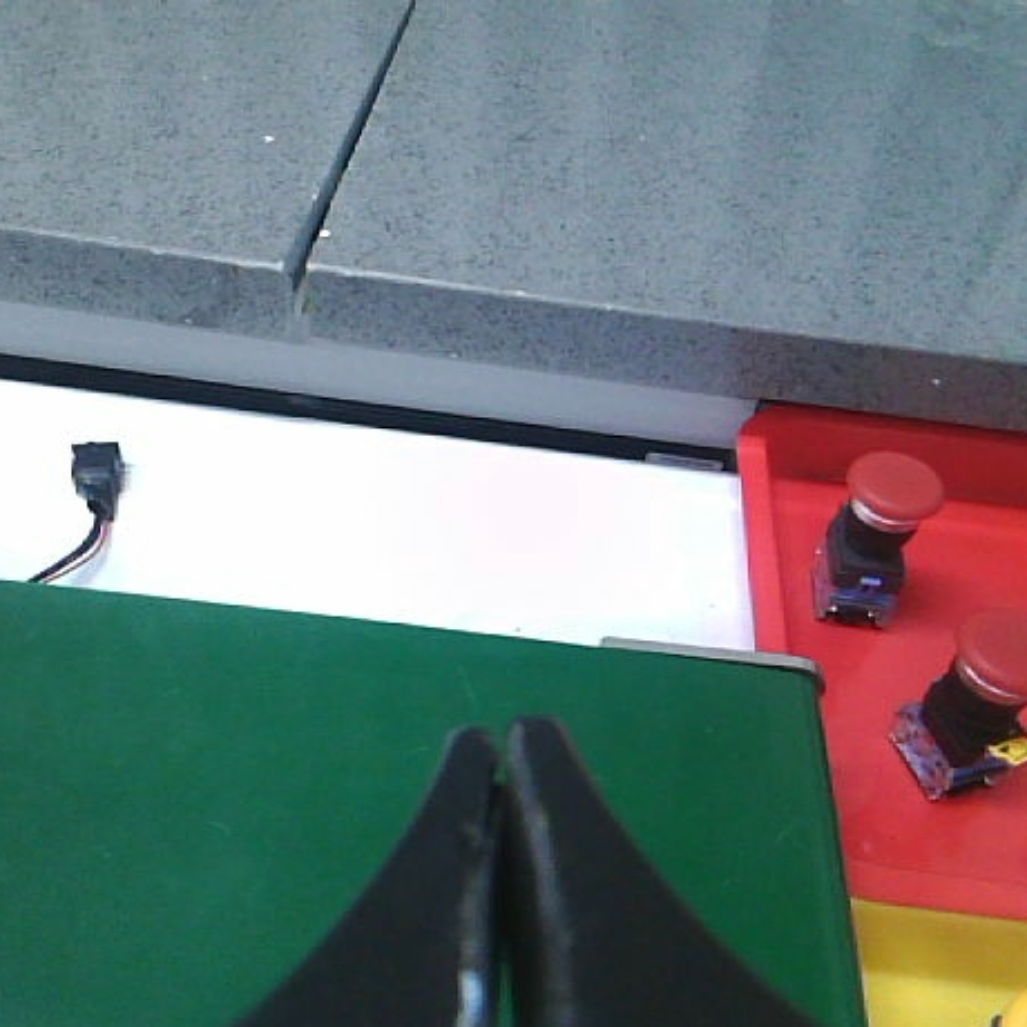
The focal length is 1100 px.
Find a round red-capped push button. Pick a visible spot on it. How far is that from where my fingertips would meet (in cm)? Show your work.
Where the fingertips would meet: pixel (527, 812), depth ≈ 11.7 cm
Round red-capped push button: pixel (1010, 653), depth ≈ 38.5 cm
Forward = object depth - fingertip depth = 38.5 - 11.7 = 26.8 cm
Right of the fingertips ≈ 17.4 cm
Down from the fingertips ≈ 1.7 cm
Distance = √(forward² + right² + down²) = √(26.8² + 17.4² + 1.7²) = 32.0 cm
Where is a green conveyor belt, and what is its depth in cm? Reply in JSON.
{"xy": [88, 813], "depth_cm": 32.6}
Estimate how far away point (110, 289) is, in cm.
50.1
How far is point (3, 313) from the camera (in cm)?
53.6
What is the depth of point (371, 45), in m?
0.651
